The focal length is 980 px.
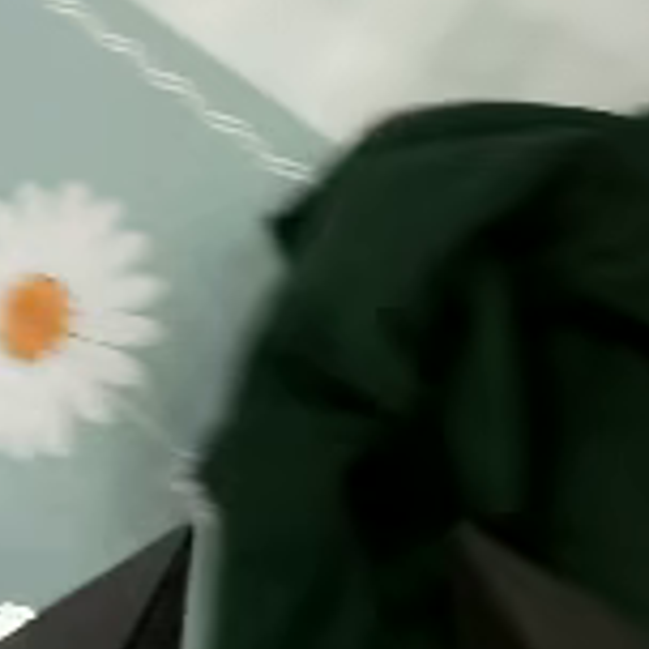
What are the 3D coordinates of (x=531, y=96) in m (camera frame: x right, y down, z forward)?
(0.074, -0.082, 0.357)

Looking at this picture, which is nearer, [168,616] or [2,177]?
[168,616]

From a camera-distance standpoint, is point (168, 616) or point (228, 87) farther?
point (228, 87)

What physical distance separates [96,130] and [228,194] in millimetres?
71

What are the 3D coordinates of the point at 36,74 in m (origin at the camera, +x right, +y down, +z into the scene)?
(-0.128, -0.111, 0.437)

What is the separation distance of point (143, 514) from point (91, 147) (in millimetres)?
159

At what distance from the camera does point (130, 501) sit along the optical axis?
405 millimetres

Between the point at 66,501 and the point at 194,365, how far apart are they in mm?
83

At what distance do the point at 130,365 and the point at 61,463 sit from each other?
0.174ft

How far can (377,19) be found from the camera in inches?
15.05

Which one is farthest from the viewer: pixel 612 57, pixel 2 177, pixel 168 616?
pixel 2 177

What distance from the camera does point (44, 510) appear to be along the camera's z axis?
1.367 feet

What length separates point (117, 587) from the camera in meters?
0.158

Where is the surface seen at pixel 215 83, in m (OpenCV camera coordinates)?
(-0.045, -0.099, 0.406)

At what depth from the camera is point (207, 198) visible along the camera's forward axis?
0.404 m

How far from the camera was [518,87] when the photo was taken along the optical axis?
358 millimetres

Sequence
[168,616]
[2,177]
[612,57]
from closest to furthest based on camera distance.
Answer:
[168,616] < [612,57] < [2,177]

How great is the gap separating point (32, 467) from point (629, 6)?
29.9cm

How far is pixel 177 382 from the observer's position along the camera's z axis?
1.317 feet

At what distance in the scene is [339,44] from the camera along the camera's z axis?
38.7cm

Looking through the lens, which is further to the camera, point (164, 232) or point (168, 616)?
point (164, 232)

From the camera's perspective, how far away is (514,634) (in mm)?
152

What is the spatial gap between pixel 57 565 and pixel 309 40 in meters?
0.242
